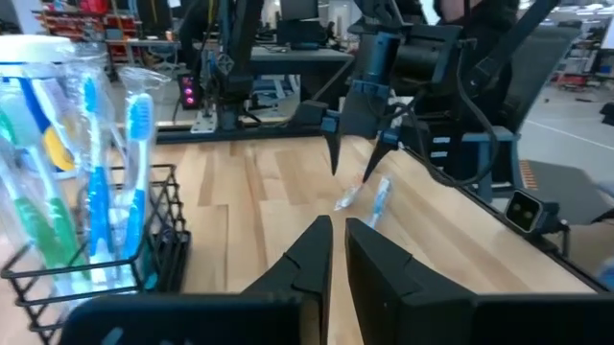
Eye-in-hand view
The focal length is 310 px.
the blue-bristled toothbrush at <139, 111> position wrt fingertips: Left by 12.0 centimeters, up by 2.6 centimeters, forward by 10.4 centimeters.
